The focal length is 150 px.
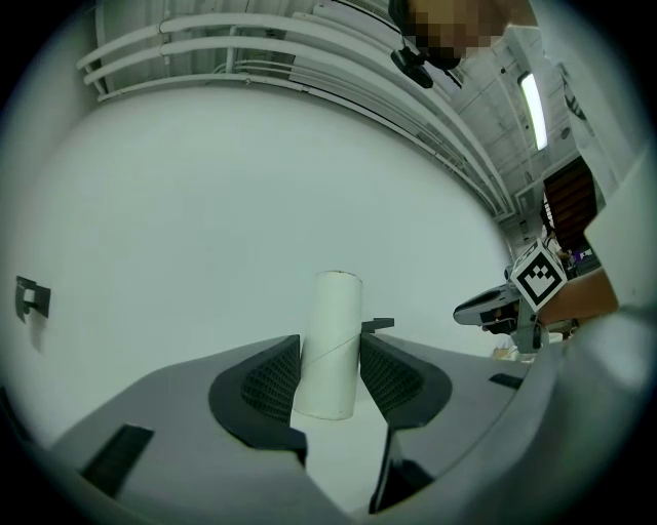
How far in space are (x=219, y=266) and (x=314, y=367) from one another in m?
0.359

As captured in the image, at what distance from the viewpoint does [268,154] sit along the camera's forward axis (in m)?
0.511

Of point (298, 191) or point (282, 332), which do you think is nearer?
point (282, 332)

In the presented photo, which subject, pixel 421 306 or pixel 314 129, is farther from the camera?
pixel 314 129

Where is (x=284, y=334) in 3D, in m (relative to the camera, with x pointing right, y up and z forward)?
(-0.109, -0.183, 0.348)

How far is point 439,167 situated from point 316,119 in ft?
5.041

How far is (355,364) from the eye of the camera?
0.107 metres

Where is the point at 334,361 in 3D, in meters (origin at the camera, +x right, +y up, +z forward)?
(0.003, -0.075, 0.102)

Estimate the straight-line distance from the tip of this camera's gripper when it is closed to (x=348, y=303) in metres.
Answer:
0.023

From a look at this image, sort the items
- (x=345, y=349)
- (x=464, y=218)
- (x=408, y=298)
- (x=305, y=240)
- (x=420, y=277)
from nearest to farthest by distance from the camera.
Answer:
(x=345, y=349), (x=305, y=240), (x=408, y=298), (x=420, y=277), (x=464, y=218)

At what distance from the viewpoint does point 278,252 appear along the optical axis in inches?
16.09

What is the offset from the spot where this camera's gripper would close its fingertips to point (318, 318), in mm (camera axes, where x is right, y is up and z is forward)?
(-17, 8, 6)

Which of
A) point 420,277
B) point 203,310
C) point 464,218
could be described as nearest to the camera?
point 203,310

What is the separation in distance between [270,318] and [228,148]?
63.0 centimetres

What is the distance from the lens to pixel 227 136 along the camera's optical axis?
466 millimetres

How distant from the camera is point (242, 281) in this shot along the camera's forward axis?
349 mm

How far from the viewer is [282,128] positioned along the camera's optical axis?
1.960 ft

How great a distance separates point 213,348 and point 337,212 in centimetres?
53.9

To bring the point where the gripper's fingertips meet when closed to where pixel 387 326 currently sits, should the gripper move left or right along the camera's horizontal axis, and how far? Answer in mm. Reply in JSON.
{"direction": "right", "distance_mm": 139}

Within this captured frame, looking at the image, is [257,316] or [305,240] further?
[305,240]

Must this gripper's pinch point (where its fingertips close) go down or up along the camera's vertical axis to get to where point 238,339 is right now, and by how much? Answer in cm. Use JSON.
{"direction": "down", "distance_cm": 13.1}

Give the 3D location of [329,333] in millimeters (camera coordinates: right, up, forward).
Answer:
(-1, -55, 109)

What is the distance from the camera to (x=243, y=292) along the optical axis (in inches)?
13.48

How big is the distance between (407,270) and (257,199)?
602 millimetres

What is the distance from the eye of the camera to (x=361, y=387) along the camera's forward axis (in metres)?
0.373

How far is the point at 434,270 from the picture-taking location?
26.47 inches

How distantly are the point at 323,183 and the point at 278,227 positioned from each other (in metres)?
0.272
